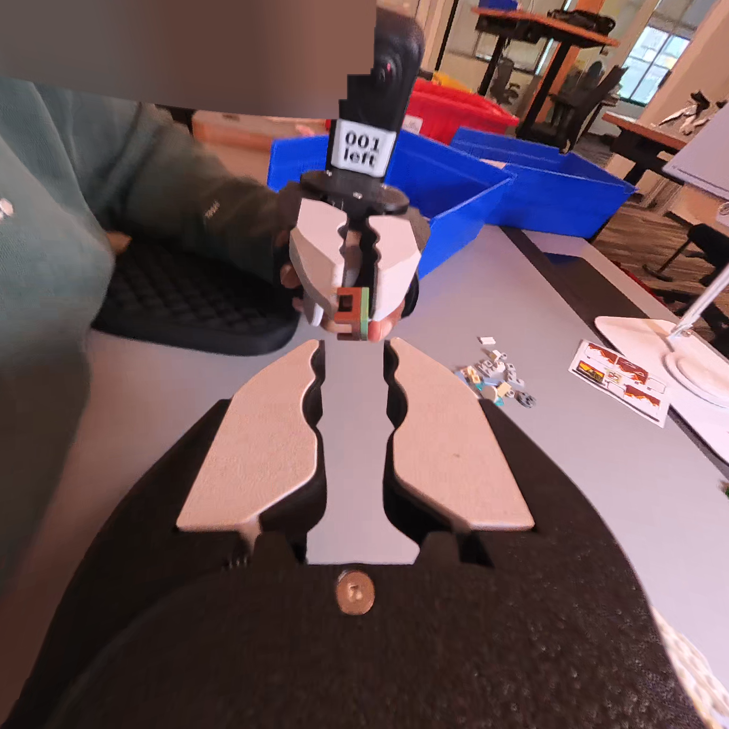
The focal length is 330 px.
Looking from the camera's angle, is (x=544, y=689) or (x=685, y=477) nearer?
(x=544, y=689)

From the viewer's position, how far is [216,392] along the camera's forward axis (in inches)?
9.78

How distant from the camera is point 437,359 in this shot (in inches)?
13.00

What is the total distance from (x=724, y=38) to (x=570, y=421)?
5.511 meters

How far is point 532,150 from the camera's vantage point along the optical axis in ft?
2.343

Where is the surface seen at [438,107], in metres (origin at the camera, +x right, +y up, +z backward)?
(0.152, 0.535, -0.681)

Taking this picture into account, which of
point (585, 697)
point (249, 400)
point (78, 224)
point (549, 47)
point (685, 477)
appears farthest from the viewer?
point (549, 47)

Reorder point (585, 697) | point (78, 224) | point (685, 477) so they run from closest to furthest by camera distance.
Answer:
point (585, 697) < point (78, 224) < point (685, 477)

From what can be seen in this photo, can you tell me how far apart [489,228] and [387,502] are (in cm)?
63.4

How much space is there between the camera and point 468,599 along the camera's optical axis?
0.049 meters

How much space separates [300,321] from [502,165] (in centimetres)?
60.1

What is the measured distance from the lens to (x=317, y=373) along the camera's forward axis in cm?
10.9

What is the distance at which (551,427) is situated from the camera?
30.1 cm

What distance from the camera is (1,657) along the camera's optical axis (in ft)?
0.449

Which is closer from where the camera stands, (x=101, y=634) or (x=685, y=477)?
(x=101, y=634)

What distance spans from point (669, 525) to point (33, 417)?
433 millimetres

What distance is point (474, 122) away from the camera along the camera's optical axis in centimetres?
70.7

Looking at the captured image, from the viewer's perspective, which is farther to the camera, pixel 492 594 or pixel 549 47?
pixel 549 47

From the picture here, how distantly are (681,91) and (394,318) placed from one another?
219.19 inches

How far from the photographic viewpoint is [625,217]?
370.0 cm

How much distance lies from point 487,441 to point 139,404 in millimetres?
240

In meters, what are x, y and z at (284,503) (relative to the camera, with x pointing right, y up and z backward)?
(-0.016, -0.028, -0.066)

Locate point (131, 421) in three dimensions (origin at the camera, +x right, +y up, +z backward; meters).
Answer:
(-0.160, -0.039, -0.218)
